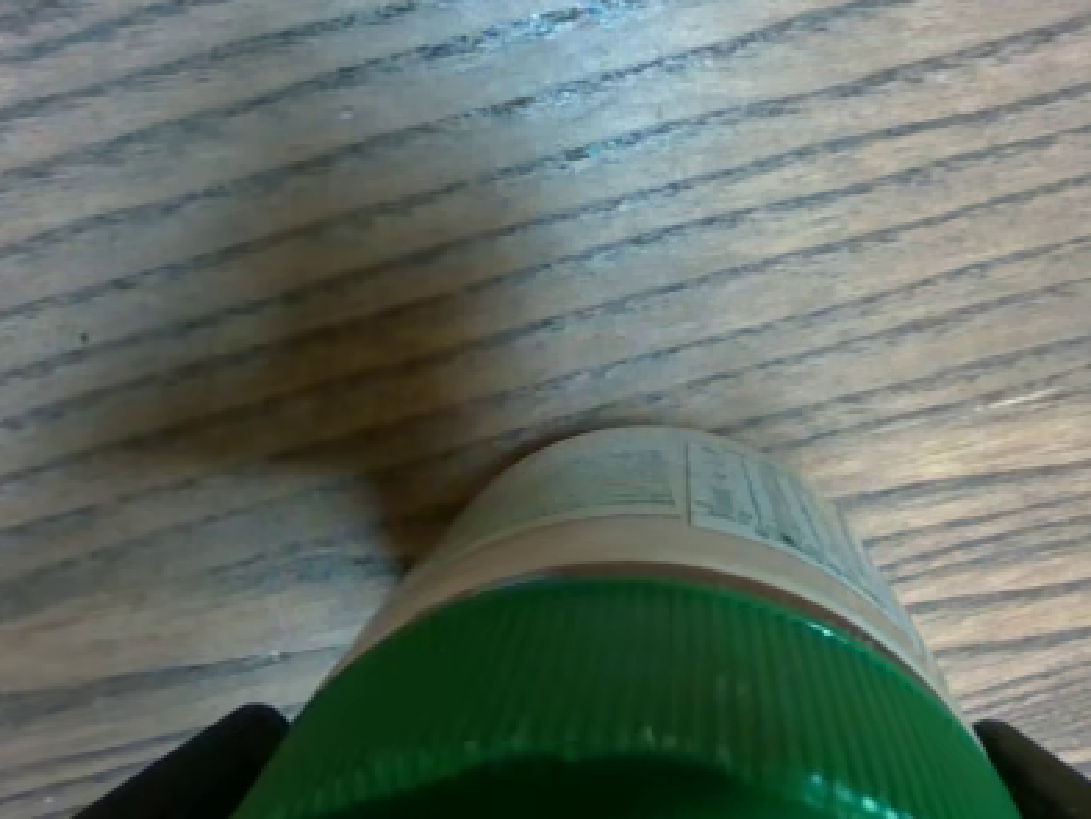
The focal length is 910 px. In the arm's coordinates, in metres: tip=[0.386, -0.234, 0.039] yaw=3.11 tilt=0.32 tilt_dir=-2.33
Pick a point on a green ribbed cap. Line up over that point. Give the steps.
Green ribbed cap: at (626, 720)
Going straight down, the gripper lands at: (557, 596)
Offset right in the image ~ -0.006 m, ignoring height (the point only appears right of the landing spot because of the viewpoint)
Offset up in the image ~ 0.022 m, ignoring height (the point only appears below the landing spot because of the viewpoint)
Image right, in the arm's axes = (cos(yaw), sin(yaw)) = (cos(3.11), sin(3.11)) = (-1.000, 0.032)
Image up, in the arm's axes = (-sin(yaw), cos(yaw)) = (-0.032, -1.000)
Move = offset right * image right + offset up * image up = -0.006 * (-1.000, 0.032) + 0.022 * (-0.032, -1.000) = (0.005, -0.022) m
New position = tip + move = (0.386, -0.234) + (0.005, -0.022) = (0.391, -0.256) m
Length of the move = sqrt(0.005**2 + (-0.022)**2) = 0.023 m
Lined up to begin with (within 0.02 m)? 0.023 >= 0.02, so no
